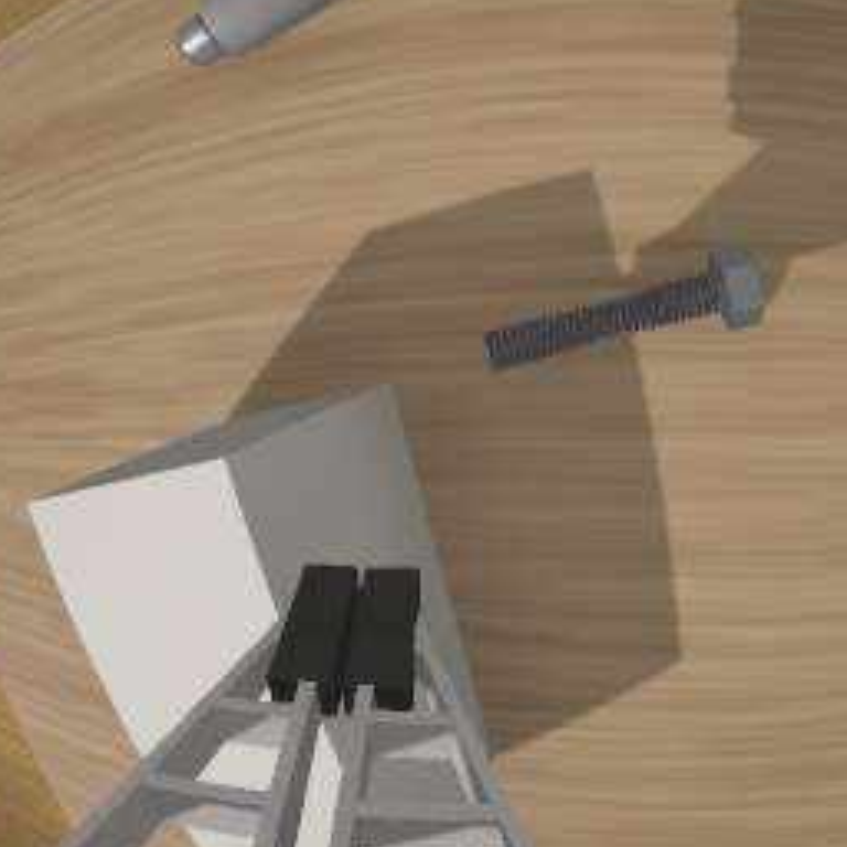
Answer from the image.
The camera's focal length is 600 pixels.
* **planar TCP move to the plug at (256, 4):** 2 inches to the left and 5 inches up
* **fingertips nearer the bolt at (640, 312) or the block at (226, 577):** the block
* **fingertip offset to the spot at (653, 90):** 3 inches to the right, 4 inches up and 3 inches forward
